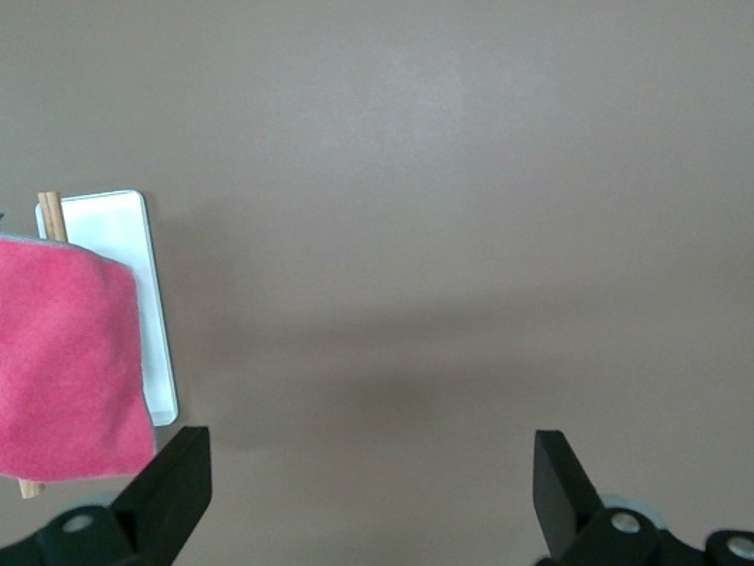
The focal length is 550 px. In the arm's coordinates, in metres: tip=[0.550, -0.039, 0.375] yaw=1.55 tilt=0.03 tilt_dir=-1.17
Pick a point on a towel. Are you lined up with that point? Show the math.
Towel: pixel (53, 409)
Going straight down, the gripper lands at: (411, 256)
Gap right in the image ~ -0.289 m
Gap up in the image ~ -0.103 m
Image right, in the arm's axes = (cos(yaw), sin(yaw)) = (cos(1.55), sin(1.55)) = (0.021, 1.000)
Image up, in the arm's axes = (-sin(yaw), cos(yaw)) = (-1.000, 0.021)
Move = gap right * image right + gap up * image up = -0.289 * (0.021, 1.000) + (-0.103) * (-1.000, 0.021) = (0.097, -0.291) m
New position = tip + move = (0.550, -0.039) + (0.097, -0.291) = (0.647, -0.330) m
Length of the move = sqrt(0.097**2 + (-0.291)**2) = 0.307 m
Lined up (within 0.02 m)? 0.307 >= 0.02, so no
